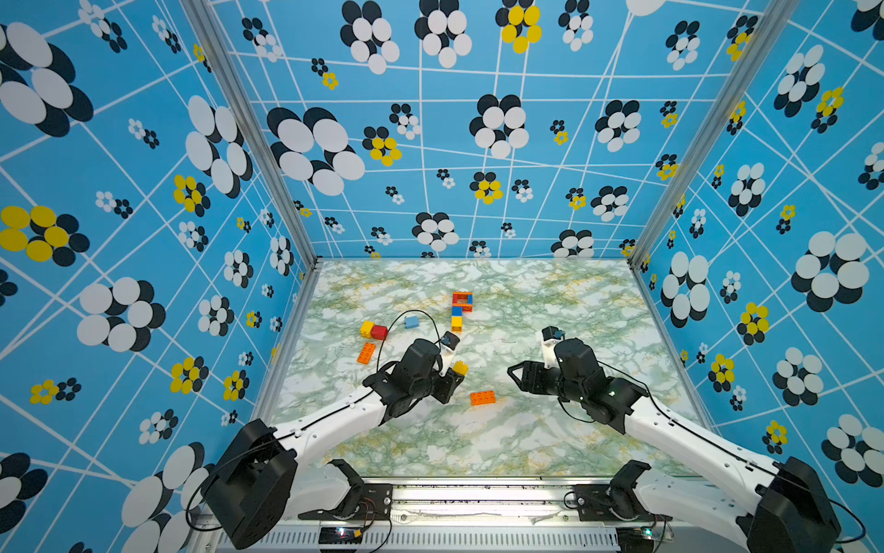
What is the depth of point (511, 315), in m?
1.07
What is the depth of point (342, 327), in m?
1.05
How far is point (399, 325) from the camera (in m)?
1.05
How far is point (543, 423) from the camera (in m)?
0.86
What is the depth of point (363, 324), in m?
1.03
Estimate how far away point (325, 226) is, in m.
1.15
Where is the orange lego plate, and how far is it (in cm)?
(463, 299), 109.8 cm
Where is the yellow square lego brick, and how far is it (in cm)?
(365, 330), 101.5 cm
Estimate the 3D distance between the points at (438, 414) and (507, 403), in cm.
18.4
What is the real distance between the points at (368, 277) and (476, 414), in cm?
59.2
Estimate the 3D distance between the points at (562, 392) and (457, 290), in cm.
52.7
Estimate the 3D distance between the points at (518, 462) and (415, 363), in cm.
39.2
